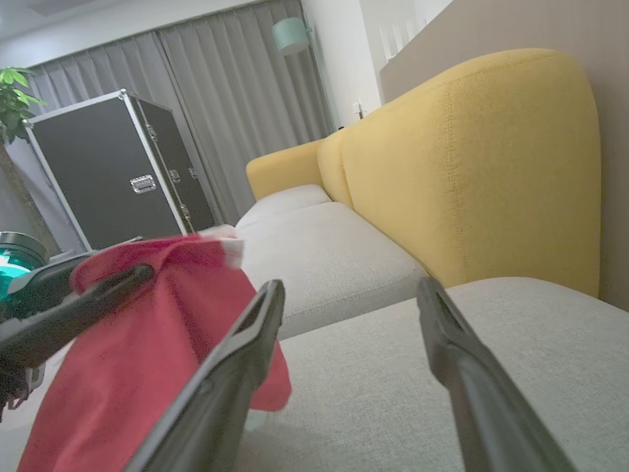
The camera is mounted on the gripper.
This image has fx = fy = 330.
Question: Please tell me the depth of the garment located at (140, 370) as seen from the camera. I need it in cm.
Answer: approximately 17.7 cm

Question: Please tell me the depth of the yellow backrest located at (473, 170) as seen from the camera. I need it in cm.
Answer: approximately 52.0 cm

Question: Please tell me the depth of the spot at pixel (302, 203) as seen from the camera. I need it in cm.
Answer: approximately 185.3 cm

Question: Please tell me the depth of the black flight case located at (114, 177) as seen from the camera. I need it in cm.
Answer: approximately 245.5 cm

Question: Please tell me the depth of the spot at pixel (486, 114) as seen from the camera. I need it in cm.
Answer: approximately 50.5 cm

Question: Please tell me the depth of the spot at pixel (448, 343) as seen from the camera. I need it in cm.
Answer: approximately 7.9 cm

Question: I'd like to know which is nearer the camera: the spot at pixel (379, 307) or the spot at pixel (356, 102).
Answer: the spot at pixel (379, 307)

